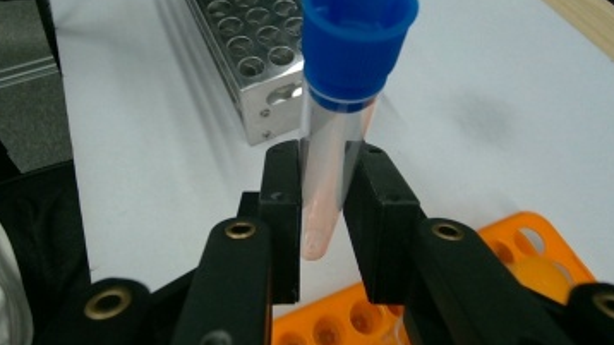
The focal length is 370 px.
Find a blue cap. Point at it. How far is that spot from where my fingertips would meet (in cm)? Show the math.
Where the fingertips would meet: pixel (314, 164), depth ~ 11.2 cm
Blue cap: pixel (359, 0), depth ~ 5.7 cm
Forward = object depth - fingertip depth = 5.7 - 11.2 = -5.5 cm
Right of the fingertips ~ 0.3 cm
Down from the fingertips ~ -2.8 cm
Straight-line distance = sqrt(forward**2 + right**2 + down**2) = sqrt((-5.5)**2 + 0.3**2 + (-2.8)**2) = 6.2 cm
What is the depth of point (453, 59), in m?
0.36
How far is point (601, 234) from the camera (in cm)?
27.3
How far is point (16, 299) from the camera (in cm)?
34.5
